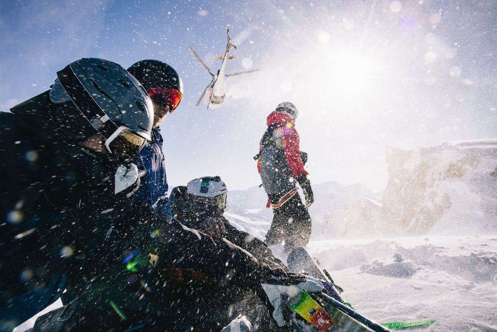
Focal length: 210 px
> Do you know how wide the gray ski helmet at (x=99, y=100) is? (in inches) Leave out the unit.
8.5
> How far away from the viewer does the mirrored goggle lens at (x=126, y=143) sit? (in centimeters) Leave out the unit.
61.1
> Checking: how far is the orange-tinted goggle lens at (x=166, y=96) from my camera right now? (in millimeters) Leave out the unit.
1058
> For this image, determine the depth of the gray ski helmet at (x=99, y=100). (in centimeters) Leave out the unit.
60.6
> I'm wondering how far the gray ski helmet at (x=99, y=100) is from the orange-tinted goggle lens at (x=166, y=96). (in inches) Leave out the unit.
18.8
